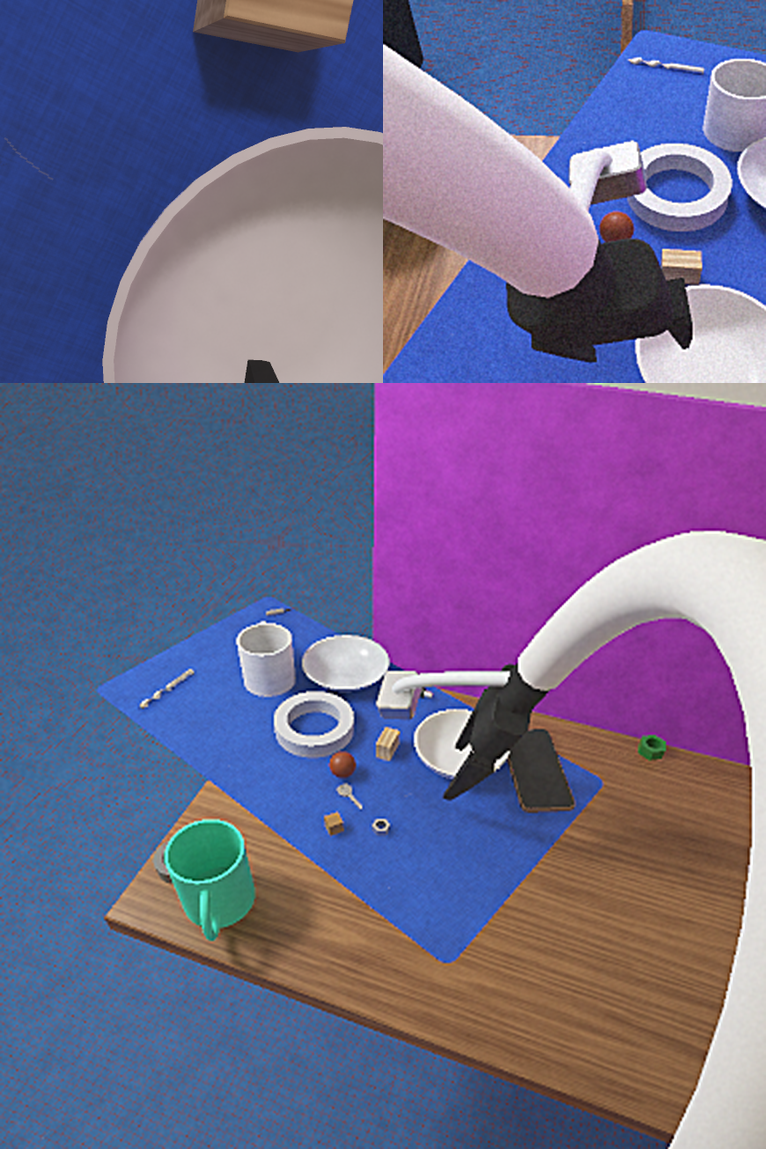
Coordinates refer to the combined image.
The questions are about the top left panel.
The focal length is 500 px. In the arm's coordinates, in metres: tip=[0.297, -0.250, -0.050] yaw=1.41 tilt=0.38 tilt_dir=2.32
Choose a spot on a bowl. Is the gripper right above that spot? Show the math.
Bowl: pixel (301, 295)
Where the gripper would land: (108, 362)
Offset right in the image ≈ 0.073 m
Offset up in the image ≈ 0.003 m
Image right, in the arm's axes = (cos(yaw), sin(yaw)) = (cos(1.41), sin(1.41)) = (0.160, 0.987)
Image up, in the arm's axes = (-sin(yaw), cos(yaw)) = (-0.987, 0.160)
Move = offset right · image right + offset up · image up = 0.073 · (0.160, 0.987) + 0.003 · (-0.987, 0.160) = (0.009, 0.073) m
Goal = tip + move = (0.297, -0.250) + (0.009, 0.073) = (0.306, -0.177) m
Distance to move = √(0.009² + 0.073²) = 0.074 m
Lined up (within 0.02 m)? 0.074 ≥ 0.02, so no
